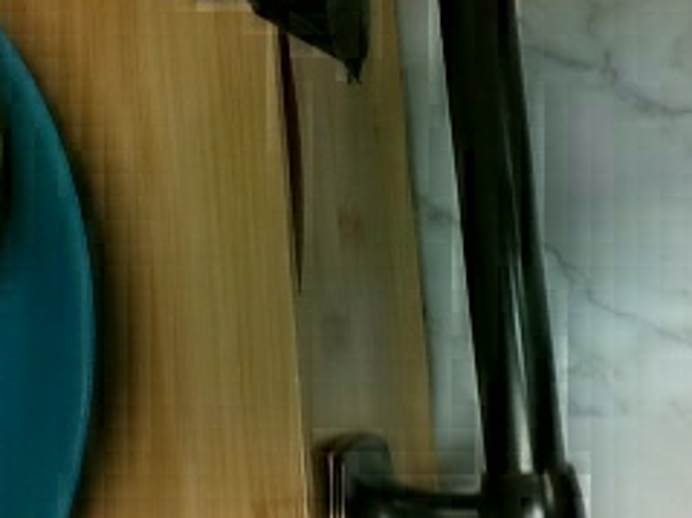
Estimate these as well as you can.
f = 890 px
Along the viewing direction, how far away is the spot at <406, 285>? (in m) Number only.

0.315

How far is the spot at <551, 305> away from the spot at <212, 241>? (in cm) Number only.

14.8

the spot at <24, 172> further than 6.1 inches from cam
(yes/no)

Yes

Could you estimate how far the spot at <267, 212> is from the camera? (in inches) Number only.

8.6

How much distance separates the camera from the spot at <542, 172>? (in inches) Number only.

12.9

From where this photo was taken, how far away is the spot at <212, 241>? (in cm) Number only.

22.3

